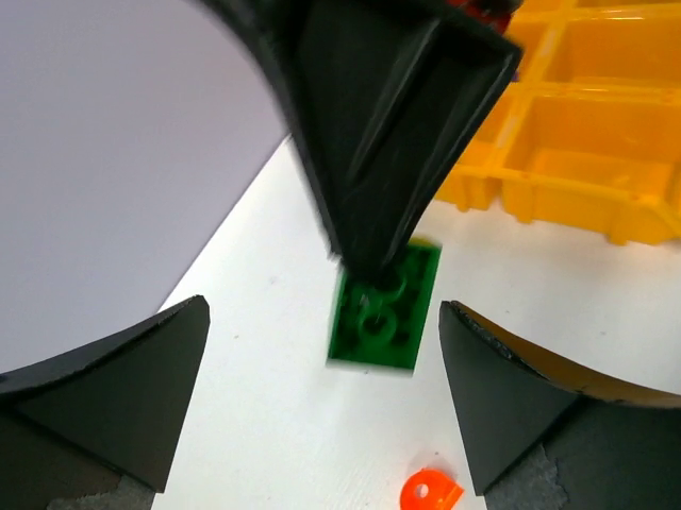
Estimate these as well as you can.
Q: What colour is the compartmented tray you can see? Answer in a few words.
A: Yellow-orange.
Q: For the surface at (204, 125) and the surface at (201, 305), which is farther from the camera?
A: The surface at (204, 125).
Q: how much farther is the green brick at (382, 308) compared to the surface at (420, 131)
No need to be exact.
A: Around 22 millimetres.
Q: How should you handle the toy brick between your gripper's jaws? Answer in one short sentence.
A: Close the jaws gently on its opposite sides so it doesn't twist or slip.
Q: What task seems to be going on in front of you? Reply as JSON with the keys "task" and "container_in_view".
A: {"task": "picking up or sorting small toy building pieces", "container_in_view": true}
